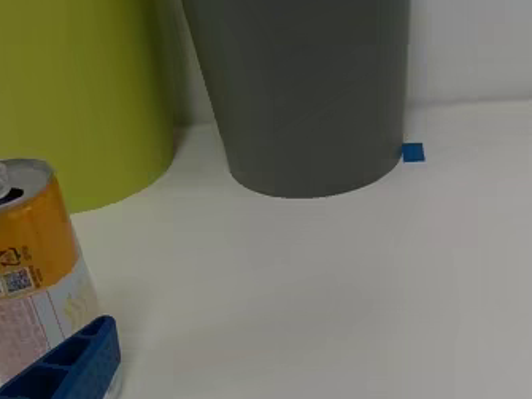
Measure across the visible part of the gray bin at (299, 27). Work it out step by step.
Physical size ≈ 16.5 cm
Edges: (195, 43), (408, 35)
Size in the image = sqrt((408 - 195)^2 + (43 - 35)^2) = 213 px
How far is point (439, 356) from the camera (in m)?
0.339
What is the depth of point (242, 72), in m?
0.458
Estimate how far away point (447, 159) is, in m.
0.549
